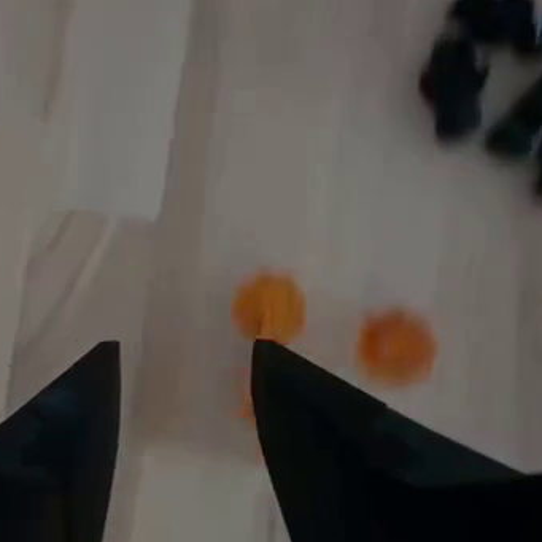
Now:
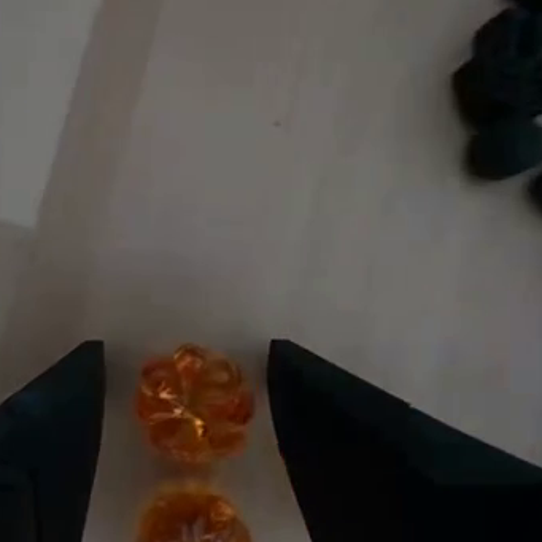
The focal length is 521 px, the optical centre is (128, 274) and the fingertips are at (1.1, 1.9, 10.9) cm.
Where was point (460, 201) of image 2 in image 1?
[434, 160]
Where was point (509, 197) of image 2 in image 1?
[471, 153]
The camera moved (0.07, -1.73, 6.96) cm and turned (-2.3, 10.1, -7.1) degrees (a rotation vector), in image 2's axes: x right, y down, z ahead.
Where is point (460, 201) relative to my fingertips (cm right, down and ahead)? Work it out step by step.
In image 1: (434, 160)
Lens distortion: small
With the camera's turn undone = (434, 160) rotated by (2.3, -10.1, 7.1) degrees = (335, 179)
Parallax in x = 335 - 460 = -125 px
Pixels from centre = 335 - 128 = 207 px
Depth = (focal length * move right - pixels from centre * move ahead) / parallax = (521 * 0.07 - 207 * 6.96) / (-125) = (36.47 - 1440.72) / (-125) = -1404.25 / (-125) = 11.2 cm
Right of the camera = (x - centre x) * depth / focal length = (460 - 128) * 11.2 / 521 = 7.1 cm
Down from the camera = (y - centre y) * depth / focal length = (201 - 274) * 11.2 / 521 = -1.6 cm
From the fingertips = (right, down, depth) - fingertips = (7.1, -1.6, 11.2) - (1.1, 1.9, 10.9) = (6.0, -3.5, 0.3) cm
Would the fingertips close on that exact spot? no
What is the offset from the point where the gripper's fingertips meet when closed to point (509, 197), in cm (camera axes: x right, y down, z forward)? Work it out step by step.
In image 1: (471, 153)
Lens distortion: small
With the camera's turn undone = (471, 153) rotated by (2.3, -10.1, 7.1) degrees = (366, 178)
Parallax in x = 366 - 509 = -143 px
Pixels from centre = 366 - 128 = 238 px
Depth = (focal length * move right - pixels from centre * move ahead) / parallax = (521 * 0.07 - 238 * 6.96) / (-143) = (36.47 - 1656.48) / (-143) = -1620.01 / (-143) = 11.3 cm
Right of the camera = (x - centre x) * depth / focal length = (509 - 128) * 11.3 / 521 = 8.3 cm
Down from the camera = (y - centre y) * depth / focal length = (197 - 274) * 11.3 / 521 = -1.7 cm
From the fingertips = (right, down, depth) - fingertips = (8.3, -1.7, 11.3) - (1.1, 1.9, 10.9) = (7.2, -3.6, 0.4) cm
Would the fingertips close on that exact spot? no
